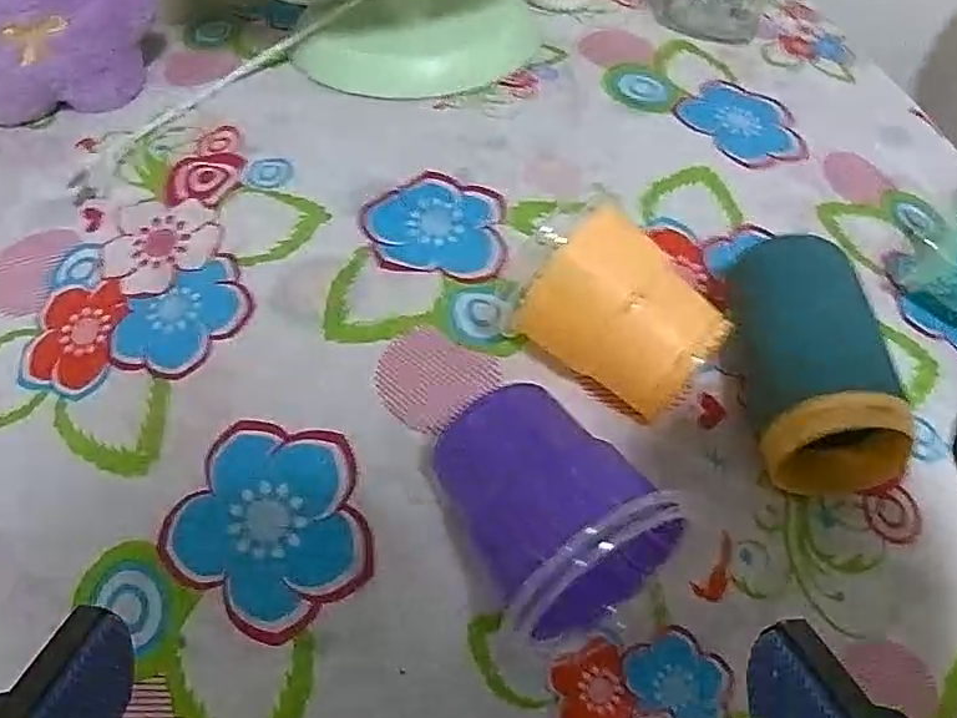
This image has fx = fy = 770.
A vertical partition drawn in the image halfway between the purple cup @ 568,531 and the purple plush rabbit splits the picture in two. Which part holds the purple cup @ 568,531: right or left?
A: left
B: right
B
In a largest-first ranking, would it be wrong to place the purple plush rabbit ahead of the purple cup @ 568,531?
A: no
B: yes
A
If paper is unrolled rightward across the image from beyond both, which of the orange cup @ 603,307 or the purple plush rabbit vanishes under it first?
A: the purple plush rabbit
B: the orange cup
A
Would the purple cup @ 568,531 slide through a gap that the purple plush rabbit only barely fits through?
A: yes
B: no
A
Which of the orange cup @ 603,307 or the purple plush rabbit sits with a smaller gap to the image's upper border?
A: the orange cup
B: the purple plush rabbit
B
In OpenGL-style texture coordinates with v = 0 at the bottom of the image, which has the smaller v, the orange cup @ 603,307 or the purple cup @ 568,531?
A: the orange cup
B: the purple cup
B
